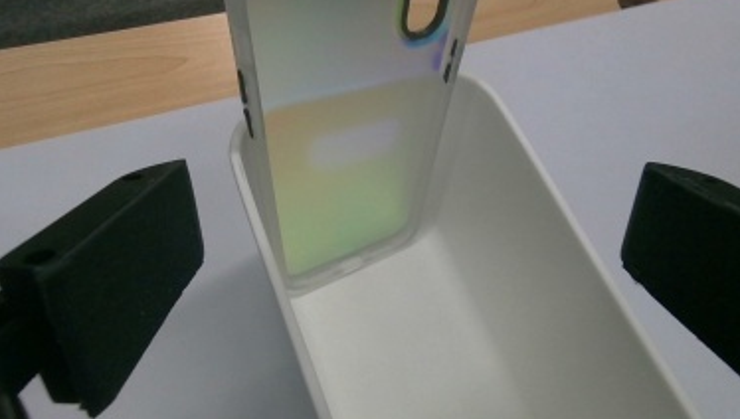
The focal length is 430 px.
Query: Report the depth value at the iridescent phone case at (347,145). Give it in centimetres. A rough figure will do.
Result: About 17 centimeters.
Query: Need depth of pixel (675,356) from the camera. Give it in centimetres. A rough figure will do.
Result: About 22 centimeters.
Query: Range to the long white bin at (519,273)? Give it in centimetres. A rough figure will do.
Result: About 17 centimeters.
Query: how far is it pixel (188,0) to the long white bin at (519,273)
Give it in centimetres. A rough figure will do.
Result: About 133 centimeters.
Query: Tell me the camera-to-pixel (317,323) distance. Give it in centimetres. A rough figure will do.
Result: About 20 centimeters.
